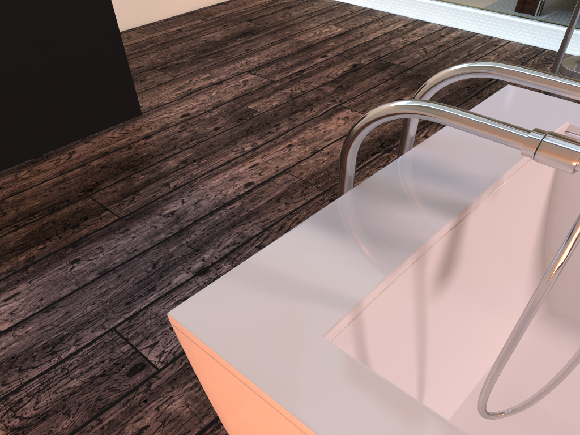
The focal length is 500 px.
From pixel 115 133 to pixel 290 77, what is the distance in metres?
0.98

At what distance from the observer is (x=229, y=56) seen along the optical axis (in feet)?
9.56

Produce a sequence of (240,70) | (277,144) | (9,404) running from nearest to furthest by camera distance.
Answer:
(9,404), (277,144), (240,70)

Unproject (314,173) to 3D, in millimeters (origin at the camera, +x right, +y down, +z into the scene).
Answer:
(94, -249, 1951)

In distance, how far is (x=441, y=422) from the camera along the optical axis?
17.3 inches

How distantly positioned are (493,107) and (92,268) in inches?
48.6

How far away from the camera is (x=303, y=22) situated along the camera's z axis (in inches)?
132

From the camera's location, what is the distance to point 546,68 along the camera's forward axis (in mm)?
2698

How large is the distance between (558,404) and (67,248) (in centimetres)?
144

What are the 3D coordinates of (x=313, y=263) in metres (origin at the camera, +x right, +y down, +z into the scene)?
(0.03, 0.03, 0.59)

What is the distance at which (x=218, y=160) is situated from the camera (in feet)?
6.68

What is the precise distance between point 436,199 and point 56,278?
1265 mm

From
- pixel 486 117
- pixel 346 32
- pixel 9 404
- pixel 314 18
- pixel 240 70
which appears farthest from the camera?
pixel 314 18

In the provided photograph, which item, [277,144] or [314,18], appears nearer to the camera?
[277,144]

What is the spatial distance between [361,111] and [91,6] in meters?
1.21

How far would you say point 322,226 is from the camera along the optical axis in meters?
0.64

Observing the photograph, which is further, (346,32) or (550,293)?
(346,32)

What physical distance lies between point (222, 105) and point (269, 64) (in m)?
0.56

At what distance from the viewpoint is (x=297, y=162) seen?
2.01m

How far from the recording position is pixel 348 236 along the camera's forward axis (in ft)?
2.04

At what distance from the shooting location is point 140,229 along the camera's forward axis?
1.71 m

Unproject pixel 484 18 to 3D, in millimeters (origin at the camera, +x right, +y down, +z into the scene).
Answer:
(1188, -1338, 3065)

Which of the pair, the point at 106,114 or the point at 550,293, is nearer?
the point at 550,293
